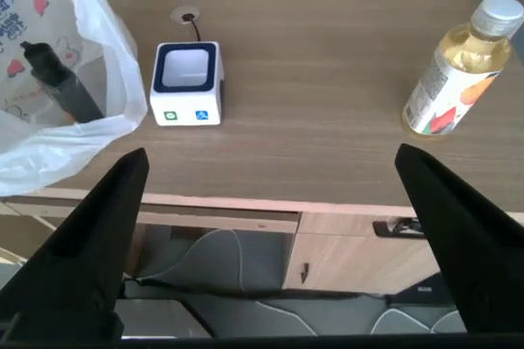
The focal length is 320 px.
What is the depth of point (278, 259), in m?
1.063
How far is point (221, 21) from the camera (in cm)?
61.4
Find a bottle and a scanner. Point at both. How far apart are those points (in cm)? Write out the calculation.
Bottle: at (456, 72), depth ≈ 35.1 cm
Scanner: at (186, 82), depth ≈ 44.3 cm
Gap in the image plane ≈ 31.9 cm
Depth gap = 44.3 - 35.1 = 9.2 cm
Total distance = sqrt(gap in the image plane^2 + depth gap^2) = sqrt(31.9^2 + 9.2^2) = 33.2 cm
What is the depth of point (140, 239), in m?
1.128
